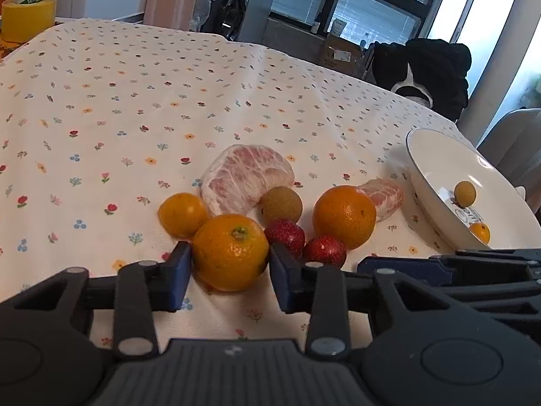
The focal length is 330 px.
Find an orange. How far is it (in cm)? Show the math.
Pixel: (231, 247)
Endpoints: (230, 214), (230, 291)
Apparent span = 291 - 214 = 77 px
Actual span ≈ 3.6 cm
Distance = focal length * actual span / apparent span = 330 * 3.6 / 77 = 15.4 cm
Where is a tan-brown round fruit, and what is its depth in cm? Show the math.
Pixel: (280, 201)
Endpoints: (259, 207), (301, 203)
Apparent span = sqrt((301 - 259)^2 + (207 - 203)^2) = 42 px
Actual span ≈ 2.6 cm
Distance = focal length * actual span / apparent span = 330 * 2.6 / 42 = 20.4 cm
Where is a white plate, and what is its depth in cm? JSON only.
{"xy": [442, 161], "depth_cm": 32.3}
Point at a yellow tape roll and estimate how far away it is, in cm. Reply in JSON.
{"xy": [28, 15], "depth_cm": 32.3}
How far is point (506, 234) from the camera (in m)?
0.267
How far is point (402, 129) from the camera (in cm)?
40.7
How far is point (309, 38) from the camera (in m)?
2.535
